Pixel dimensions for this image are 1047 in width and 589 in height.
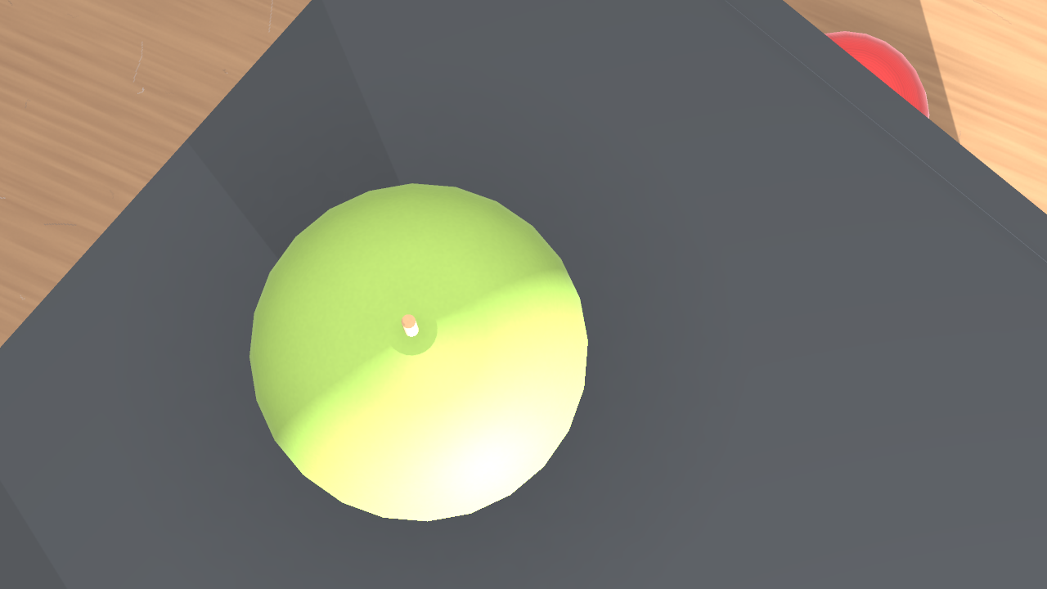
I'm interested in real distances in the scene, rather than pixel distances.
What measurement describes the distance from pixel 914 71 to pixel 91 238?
335 millimetres

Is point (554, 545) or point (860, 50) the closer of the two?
point (554, 545)

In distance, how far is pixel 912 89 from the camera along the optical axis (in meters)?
0.877

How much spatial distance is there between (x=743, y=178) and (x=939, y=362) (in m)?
0.055

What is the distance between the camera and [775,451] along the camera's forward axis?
465 millimetres

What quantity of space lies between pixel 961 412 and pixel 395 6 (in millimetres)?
145

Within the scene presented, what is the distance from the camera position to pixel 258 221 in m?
0.473

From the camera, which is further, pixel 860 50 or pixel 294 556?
pixel 860 50

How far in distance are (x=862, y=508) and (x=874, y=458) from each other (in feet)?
0.034

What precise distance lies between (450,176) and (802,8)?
0.489 metres

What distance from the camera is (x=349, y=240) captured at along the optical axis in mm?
418

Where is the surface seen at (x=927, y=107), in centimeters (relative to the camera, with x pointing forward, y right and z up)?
(88.5, 15.7, 7.3)

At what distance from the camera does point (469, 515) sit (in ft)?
1.520

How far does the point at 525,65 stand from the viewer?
1.569ft

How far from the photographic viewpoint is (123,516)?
464 millimetres

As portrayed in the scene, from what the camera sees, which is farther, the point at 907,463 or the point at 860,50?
the point at 860,50

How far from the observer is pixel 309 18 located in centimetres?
48.0

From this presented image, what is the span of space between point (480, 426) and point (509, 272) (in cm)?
2.9

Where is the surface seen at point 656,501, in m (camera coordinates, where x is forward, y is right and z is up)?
(0.464, 0.027, -0.042)

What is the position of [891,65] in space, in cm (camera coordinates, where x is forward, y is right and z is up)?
(87.5, 14.1, 8.8)

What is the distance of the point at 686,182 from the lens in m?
0.474
